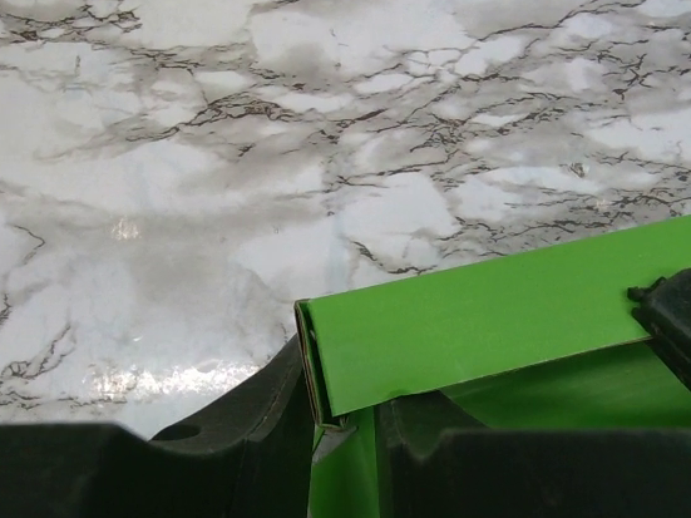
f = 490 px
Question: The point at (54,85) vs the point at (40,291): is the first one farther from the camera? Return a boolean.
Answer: true

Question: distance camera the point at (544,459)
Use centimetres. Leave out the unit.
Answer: 3.1

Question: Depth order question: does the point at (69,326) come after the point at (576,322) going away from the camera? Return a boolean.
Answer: true

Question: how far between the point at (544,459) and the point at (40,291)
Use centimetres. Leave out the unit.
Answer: 19.6

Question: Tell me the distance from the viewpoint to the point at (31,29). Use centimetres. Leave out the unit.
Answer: 22.1

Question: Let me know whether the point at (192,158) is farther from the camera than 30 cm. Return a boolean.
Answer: false

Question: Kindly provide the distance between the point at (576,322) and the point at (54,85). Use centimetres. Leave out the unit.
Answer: 22.1

